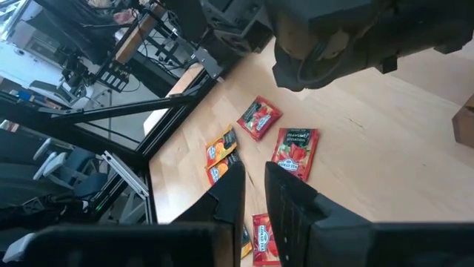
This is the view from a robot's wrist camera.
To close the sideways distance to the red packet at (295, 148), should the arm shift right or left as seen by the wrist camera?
Right.
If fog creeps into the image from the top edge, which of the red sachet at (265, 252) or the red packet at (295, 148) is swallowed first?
The red packet.
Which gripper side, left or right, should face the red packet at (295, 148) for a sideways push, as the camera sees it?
Right.
